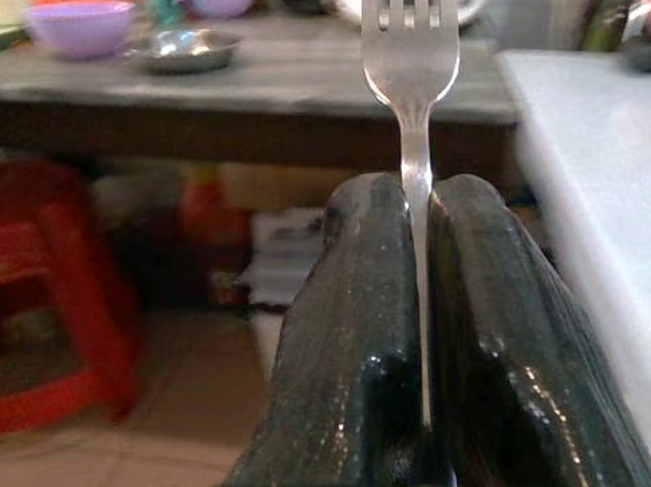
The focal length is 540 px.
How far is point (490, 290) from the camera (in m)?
0.063
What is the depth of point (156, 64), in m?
0.678
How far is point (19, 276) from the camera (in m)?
0.894
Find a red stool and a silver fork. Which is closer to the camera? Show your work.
Red stool: at (18, 222), depth ≈ 87.9 cm
Silver fork: at (411, 56), depth ≈ 11.9 cm
Compare the depths: 11.9 < 87.9
Answer: silver fork
